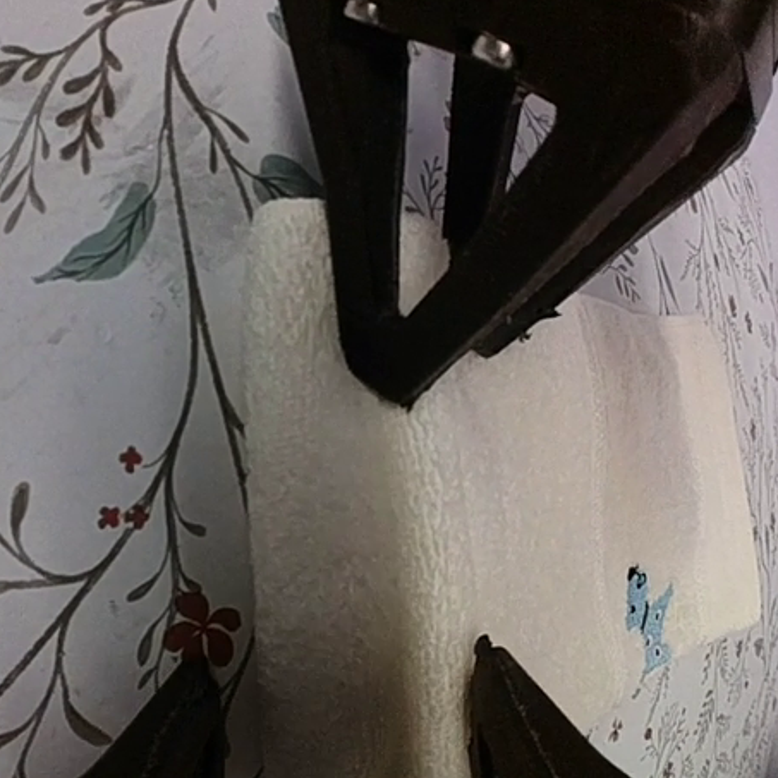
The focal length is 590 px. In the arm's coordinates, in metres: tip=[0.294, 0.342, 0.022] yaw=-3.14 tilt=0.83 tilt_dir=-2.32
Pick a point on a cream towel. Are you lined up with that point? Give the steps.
Cream towel: pixel (569, 461)
Where the gripper would land if it went straight down: (345, 677)
Error right in the image ≈ 0.076 m
Error up in the image ≈ 0.036 m
Image right, in the arm's axes = (cos(yaw), sin(yaw)) = (cos(-3.14), sin(-3.14)) = (-1.000, -0.002)
Image up, in the arm's axes = (-sin(yaw), cos(yaw)) = (0.002, -1.000)
Move = error right × image right + error up × image up = 0.076 × (-1.000, -0.002) + 0.036 × (0.002, -1.000) = (-0.076, -0.036) m
New position = tip + move = (0.294, 0.342) + (-0.076, -0.036) = (0.218, 0.306) m
Distance to move = √((-0.076)² + (-0.036)²) = 0.084 m
Lined up (within 0.02 m)? 0.084 ≥ 0.02, so no
